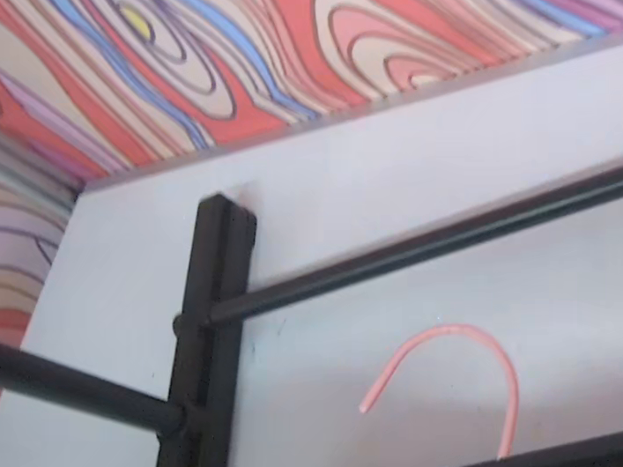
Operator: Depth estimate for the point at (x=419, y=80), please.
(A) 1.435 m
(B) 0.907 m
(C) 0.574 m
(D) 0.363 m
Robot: (C) 0.574 m
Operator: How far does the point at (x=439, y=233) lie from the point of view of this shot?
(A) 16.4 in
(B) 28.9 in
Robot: (A) 16.4 in
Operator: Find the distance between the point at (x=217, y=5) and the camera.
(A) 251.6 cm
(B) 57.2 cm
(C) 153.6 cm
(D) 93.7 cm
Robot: (B) 57.2 cm
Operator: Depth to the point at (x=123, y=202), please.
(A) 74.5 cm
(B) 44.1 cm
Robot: (A) 74.5 cm
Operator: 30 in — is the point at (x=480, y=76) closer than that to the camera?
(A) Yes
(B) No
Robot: (A) Yes
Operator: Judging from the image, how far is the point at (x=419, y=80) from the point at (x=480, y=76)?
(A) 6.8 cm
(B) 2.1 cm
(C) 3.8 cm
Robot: (A) 6.8 cm
